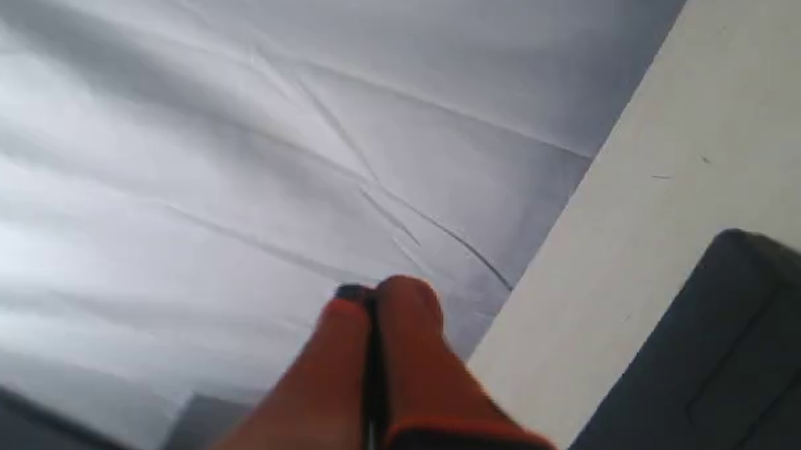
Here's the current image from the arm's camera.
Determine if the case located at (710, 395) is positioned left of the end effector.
No

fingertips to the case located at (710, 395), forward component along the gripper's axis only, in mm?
190

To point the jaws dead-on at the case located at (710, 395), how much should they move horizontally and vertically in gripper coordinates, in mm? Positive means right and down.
[187, 179]

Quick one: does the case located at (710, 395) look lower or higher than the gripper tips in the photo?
Lower

